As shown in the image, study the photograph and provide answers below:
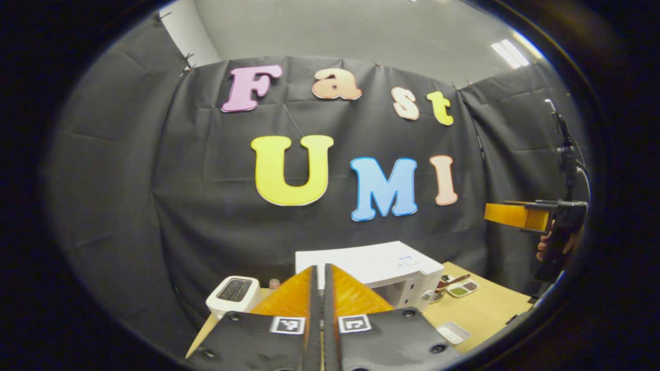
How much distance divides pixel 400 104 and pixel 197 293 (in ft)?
5.41

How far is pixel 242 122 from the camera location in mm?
727

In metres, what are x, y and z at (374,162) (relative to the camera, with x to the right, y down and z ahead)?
(0.212, -0.122, 0.843)

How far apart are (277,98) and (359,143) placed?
0.48 m

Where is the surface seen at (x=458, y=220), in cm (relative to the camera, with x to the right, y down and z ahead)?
(79.7, 24.8, 90.7)

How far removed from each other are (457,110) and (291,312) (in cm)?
153.1

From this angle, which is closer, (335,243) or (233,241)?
(233,241)

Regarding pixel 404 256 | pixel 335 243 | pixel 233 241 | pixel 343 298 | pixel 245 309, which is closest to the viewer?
pixel 343 298

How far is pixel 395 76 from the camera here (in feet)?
3.10

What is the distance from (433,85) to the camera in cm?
100.7

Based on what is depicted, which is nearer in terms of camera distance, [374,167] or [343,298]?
[343,298]

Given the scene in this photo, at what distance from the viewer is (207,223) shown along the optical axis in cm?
63.4

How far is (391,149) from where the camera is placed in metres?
0.87

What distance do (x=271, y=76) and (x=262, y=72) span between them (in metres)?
0.06

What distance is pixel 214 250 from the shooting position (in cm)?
64.0

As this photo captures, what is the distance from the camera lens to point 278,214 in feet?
2.37

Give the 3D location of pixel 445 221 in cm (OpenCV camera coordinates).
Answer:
(68.0, 24.3, 90.0)

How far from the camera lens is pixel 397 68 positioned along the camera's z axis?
37.96 inches

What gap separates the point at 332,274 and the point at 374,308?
0.172ft

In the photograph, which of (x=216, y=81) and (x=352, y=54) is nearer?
(x=216, y=81)

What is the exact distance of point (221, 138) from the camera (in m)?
0.69

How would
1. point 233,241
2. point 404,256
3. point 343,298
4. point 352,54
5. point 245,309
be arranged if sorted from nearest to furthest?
point 343,298, point 245,309, point 404,256, point 233,241, point 352,54

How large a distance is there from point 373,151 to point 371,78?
1.785ft
